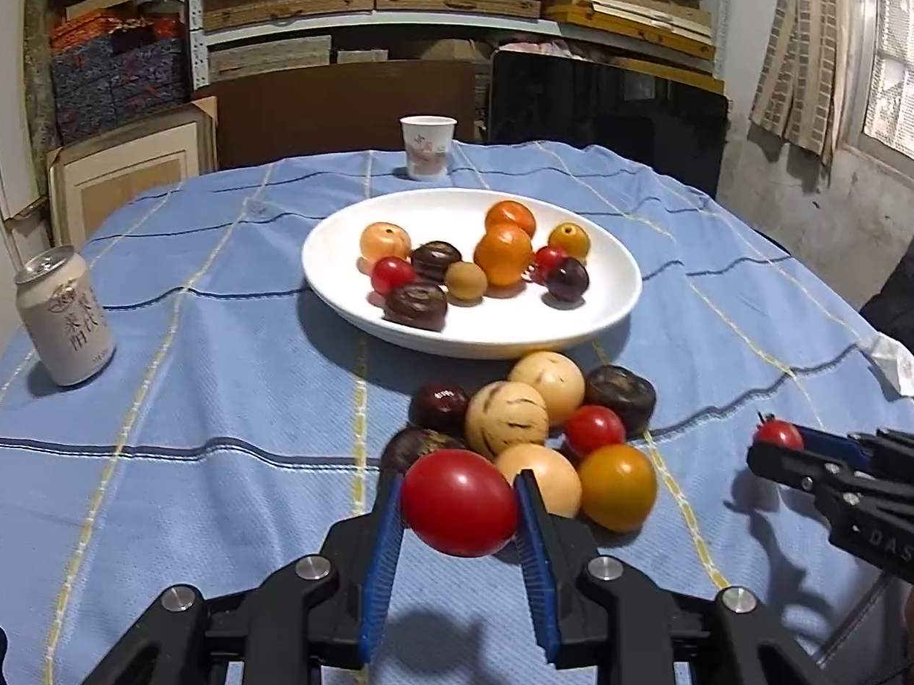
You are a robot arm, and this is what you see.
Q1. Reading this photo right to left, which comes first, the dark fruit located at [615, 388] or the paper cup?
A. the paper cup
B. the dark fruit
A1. B

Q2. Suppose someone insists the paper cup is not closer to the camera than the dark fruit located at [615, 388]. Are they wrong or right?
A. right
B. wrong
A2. A

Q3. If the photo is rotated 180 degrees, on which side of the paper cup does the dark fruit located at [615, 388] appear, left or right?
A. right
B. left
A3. B

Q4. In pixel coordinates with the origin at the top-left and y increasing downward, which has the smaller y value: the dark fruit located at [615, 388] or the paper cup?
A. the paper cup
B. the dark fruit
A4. A

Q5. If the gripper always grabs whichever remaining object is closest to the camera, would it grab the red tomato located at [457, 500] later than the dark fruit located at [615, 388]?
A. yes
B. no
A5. B

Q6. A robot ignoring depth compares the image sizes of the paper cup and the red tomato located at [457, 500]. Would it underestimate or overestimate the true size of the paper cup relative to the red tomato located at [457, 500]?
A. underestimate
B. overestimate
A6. A

